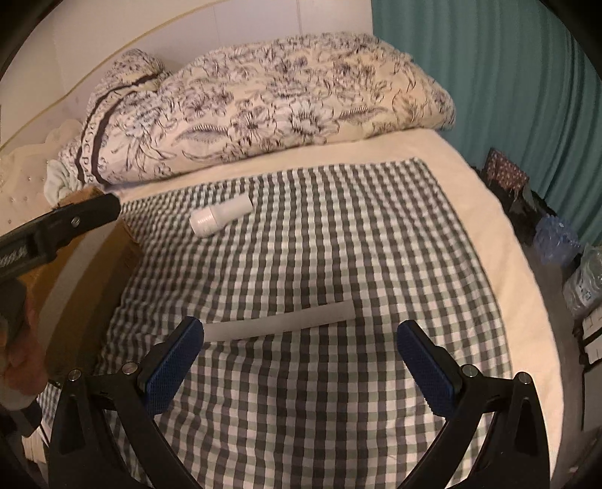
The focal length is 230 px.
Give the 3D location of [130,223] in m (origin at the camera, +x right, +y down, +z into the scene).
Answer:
(-0.368, -0.062, 0.403)

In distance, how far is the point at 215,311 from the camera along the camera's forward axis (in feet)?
0.851

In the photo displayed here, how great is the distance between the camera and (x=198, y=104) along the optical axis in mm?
413

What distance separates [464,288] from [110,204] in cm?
33.2

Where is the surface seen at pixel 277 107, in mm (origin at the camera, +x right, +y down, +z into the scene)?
(-49, -307, 420)

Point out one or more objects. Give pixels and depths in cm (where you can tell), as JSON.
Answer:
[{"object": "rolled floral duvet", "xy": [263, 102], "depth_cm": 42.3}, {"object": "white bottle", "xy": [220, 214], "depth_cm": 33.2}, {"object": "checked cloth", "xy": [339, 245], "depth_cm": 29.4}, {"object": "cardboard box", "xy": [94, 271]}, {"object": "flat white strip", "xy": [280, 322], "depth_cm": 23.9}]

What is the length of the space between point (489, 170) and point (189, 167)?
5.883ft

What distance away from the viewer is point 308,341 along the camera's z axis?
223 millimetres

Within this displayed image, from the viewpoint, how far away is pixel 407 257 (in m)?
0.263

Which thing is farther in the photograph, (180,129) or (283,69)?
(283,69)

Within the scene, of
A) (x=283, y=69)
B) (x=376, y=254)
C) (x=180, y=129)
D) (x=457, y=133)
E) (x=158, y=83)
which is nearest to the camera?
(x=376, y=254)

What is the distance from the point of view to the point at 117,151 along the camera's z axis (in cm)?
40.6

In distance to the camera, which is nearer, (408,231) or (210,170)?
(408,231)

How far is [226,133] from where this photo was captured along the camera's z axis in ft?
1.401

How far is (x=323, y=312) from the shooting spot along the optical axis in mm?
240

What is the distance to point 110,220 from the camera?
4.23 inches

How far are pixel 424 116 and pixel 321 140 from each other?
0.283m

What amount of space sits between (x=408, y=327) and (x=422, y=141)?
52.3 cm
